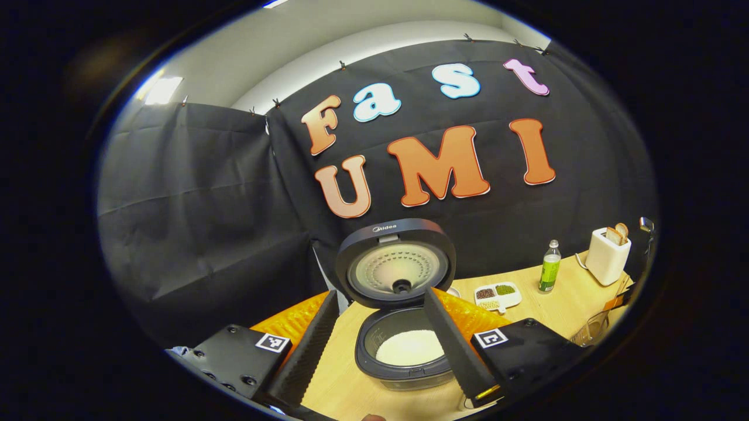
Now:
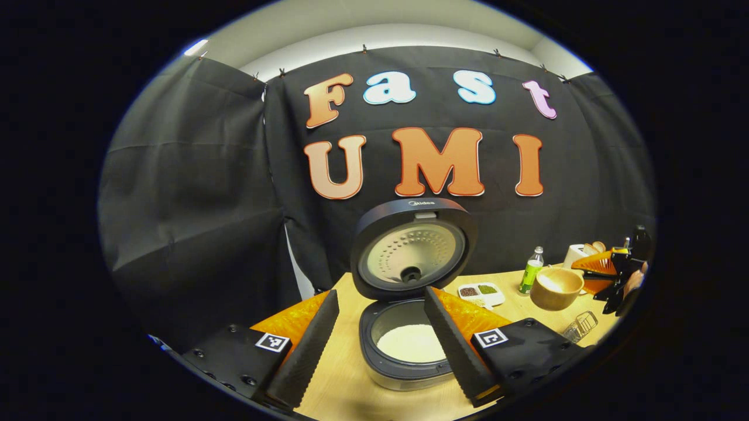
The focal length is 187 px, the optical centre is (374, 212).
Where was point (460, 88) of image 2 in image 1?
[442, 85]
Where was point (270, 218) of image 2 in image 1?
[297, 242]
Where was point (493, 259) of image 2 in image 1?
[514, 257]
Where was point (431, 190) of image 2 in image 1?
[436, 197]
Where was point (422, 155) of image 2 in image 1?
[419, 164]
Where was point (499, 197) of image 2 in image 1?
[507, 191]
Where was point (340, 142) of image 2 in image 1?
[344, 165]
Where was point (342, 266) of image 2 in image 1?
hidden
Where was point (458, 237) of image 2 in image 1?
[435, 251]
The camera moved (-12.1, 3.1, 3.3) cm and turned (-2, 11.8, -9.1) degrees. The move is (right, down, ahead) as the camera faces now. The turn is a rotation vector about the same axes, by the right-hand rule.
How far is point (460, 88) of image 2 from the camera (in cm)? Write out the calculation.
In image 1: (442, 85)
Lens distortion: too large to triangulate
Estimated depth ≈ 58.3 cm
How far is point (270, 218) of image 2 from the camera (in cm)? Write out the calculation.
In image 1: (297, 242)
Lens distortion: too large to triangulate
Estimated depth ≈ 86.5 cm
